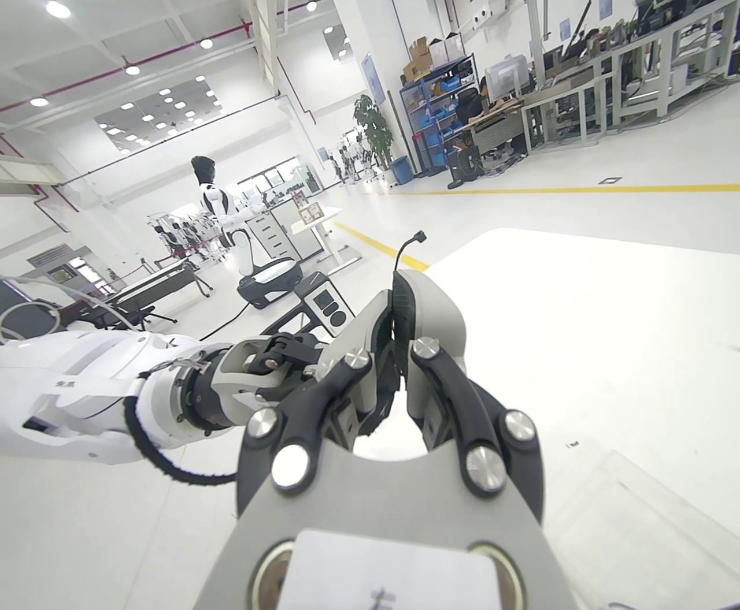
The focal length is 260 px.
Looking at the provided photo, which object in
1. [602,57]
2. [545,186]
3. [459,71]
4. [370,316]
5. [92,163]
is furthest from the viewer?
[92,163]

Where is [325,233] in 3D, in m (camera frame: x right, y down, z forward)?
(-0.740, -0.568, 2.841)

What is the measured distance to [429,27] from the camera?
13.103 feet

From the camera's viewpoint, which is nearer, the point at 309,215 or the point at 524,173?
the point at 309,215

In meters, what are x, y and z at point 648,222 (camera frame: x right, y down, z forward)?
(1.549, -0.378, 1.558)

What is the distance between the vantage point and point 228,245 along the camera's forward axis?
278.5cm

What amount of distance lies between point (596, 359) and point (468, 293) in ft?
0.827

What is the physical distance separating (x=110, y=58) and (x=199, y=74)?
126.8 centimetres

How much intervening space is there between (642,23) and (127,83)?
7.633m

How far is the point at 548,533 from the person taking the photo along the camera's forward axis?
8.67 inches

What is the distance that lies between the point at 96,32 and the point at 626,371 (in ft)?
21.033

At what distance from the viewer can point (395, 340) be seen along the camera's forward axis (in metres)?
0.118

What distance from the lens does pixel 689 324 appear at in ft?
1.028

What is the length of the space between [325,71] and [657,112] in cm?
563.2

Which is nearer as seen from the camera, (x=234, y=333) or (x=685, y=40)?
(x=234, y=333)

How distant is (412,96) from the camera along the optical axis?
4.142 metres

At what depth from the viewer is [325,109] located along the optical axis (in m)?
5.607

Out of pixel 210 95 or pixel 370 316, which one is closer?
pixel 370 316

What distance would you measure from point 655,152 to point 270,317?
377.0 cm

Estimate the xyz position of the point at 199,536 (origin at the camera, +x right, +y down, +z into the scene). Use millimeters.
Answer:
(-771, 1006, 1030)

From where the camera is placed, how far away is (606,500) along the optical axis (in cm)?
22.3

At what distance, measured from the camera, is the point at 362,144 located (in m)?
5.406

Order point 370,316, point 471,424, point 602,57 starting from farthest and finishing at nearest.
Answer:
point 602,57 → point 370,316 → point 471,424
